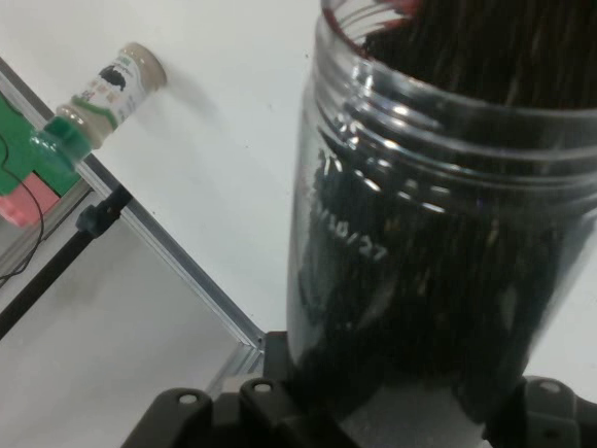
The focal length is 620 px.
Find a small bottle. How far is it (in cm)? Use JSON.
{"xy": [79, 128], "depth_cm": 42.8}
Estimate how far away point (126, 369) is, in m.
1.43
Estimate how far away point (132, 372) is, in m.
1.40
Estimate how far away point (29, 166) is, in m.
2.45
